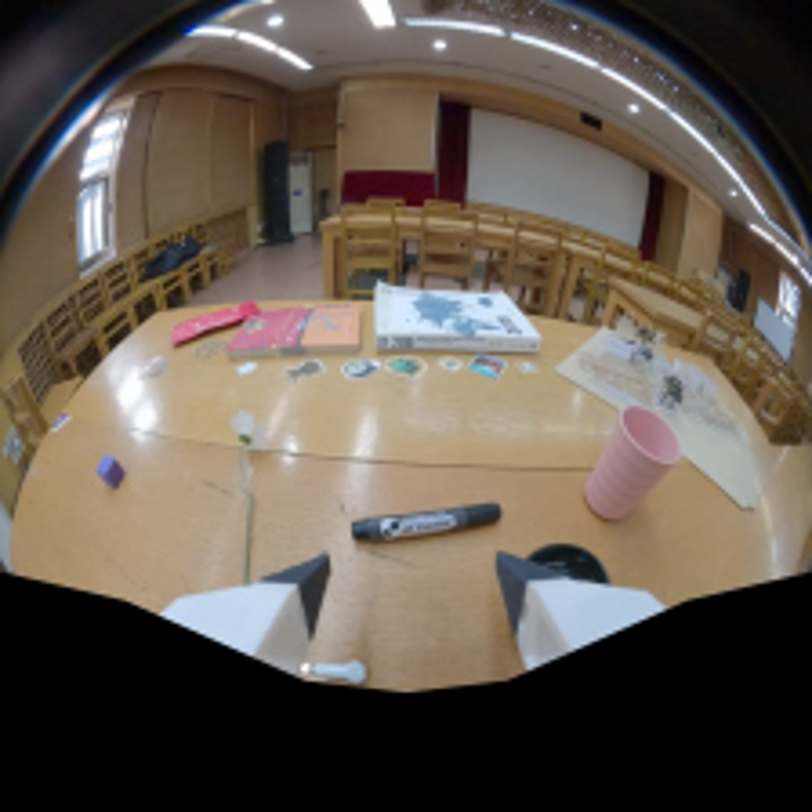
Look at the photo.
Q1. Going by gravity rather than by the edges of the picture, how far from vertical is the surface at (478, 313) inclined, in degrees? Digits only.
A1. 89

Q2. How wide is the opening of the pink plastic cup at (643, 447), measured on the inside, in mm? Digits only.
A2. 74

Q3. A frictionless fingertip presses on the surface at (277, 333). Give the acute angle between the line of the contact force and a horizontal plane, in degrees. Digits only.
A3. 89

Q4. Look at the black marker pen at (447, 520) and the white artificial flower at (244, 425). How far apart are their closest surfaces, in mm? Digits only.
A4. 144

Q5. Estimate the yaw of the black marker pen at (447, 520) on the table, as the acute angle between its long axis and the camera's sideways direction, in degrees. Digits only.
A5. 10

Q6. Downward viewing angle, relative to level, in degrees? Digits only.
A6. 40

